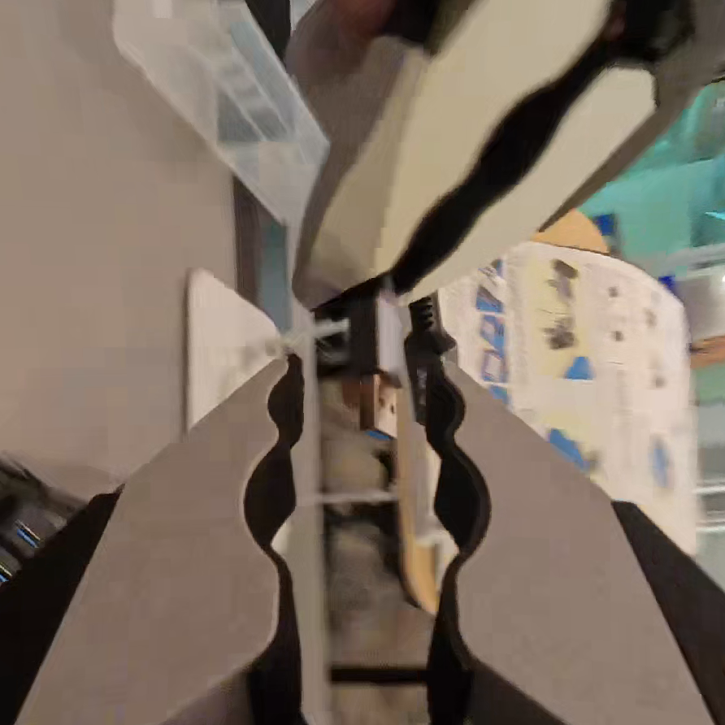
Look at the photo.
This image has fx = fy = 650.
**Question:** If you stretched a string from pixel 473,44 straight to pixel 234,570, how long would it be? [meters] Round it.
**Answer:** 0.10 metres

**Question:** What's the range from the camera to pixel 463,45? [meters] Round it.
**Answer:** 0.12 metres

**Question:** What's the range from the camera to pixel 280,111? [meters] Round it.
**Answer:** 0.54 metres

**Question:** Does the camera see pixel 473,44 at a greater distance than pixel 701,650?
**Answer:** yep

**Question:** depth from camera for pixel 435,135
[meters] Round it.
**Answer:** 0.13 metres

**Question:** What distance is pixel 234,570 from the camera at? [meters] Round it.
**Answer:** 0.08 metres

**Question:** Find the real distance, not the image one, between pixel 463,45 and pixel 161,196. [meters] Round it.
**Answer:** 0.42 metres

**Question:** Is the camera more than 0.3 metres away from pixel 161,196?
**Answer:** yep

